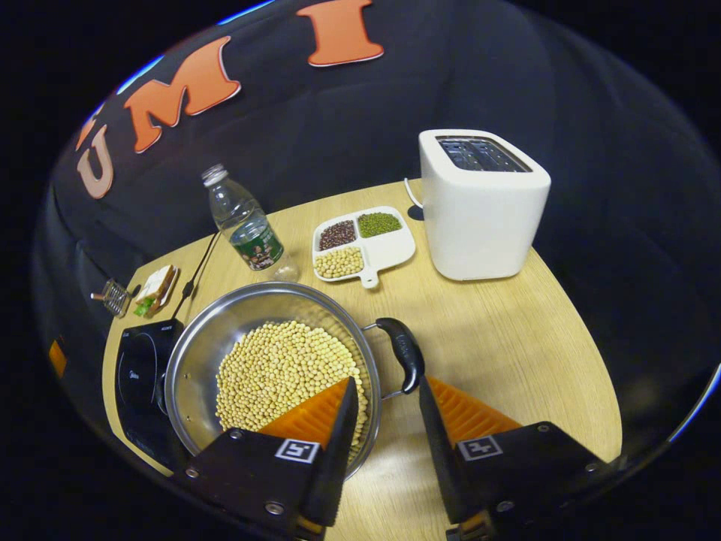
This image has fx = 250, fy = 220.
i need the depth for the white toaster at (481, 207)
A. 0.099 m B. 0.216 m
B. 0.216 m
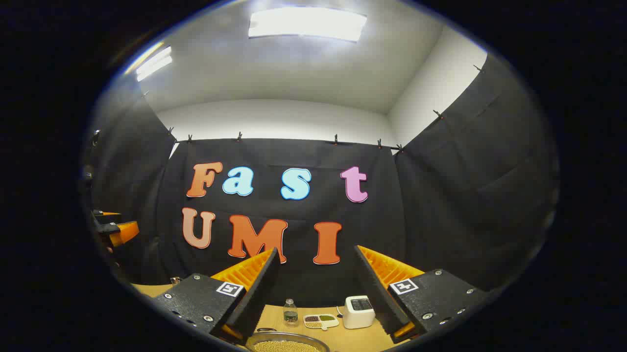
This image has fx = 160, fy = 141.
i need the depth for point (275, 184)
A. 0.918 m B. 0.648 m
A. 0.918 m
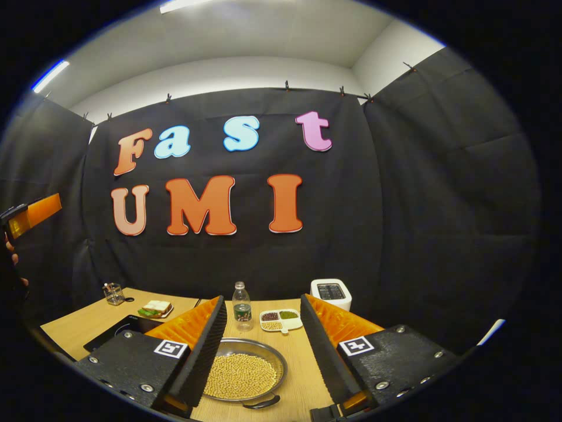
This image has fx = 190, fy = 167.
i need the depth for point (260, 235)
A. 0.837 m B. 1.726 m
A. 0.837 m
